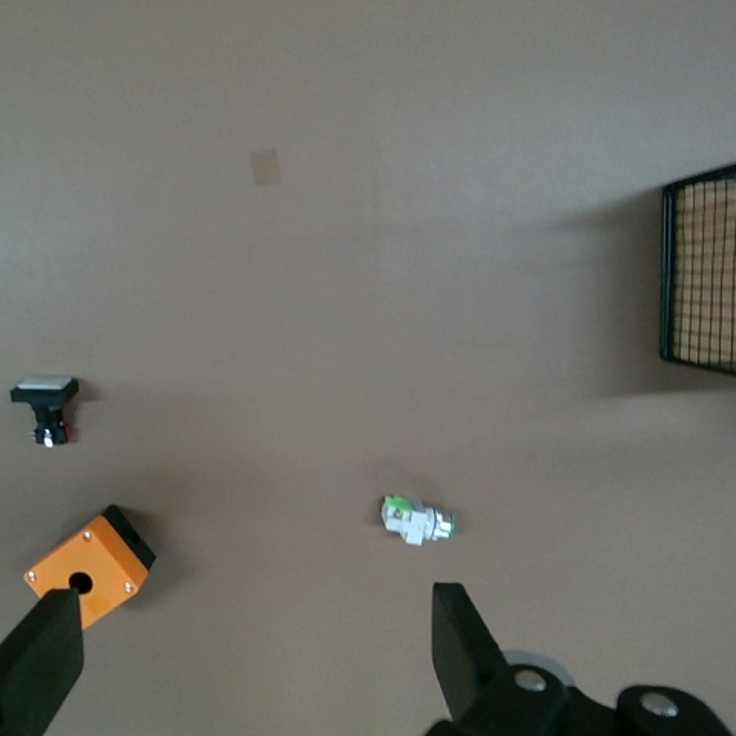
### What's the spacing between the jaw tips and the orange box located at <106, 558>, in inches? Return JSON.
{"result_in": 15.4}

